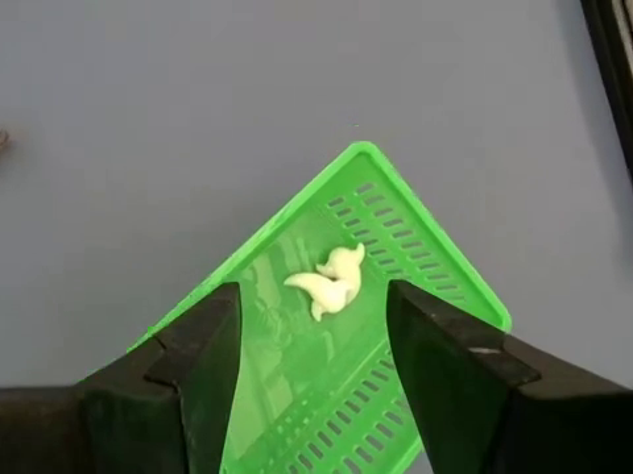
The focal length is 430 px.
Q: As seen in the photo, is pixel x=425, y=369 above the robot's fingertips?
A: no
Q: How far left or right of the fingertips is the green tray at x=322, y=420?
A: 15 mm right
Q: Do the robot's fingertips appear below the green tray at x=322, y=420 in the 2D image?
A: no
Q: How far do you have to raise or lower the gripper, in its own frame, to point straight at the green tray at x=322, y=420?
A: 105 mm down
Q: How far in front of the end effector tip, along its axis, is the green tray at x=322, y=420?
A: around 73 mm
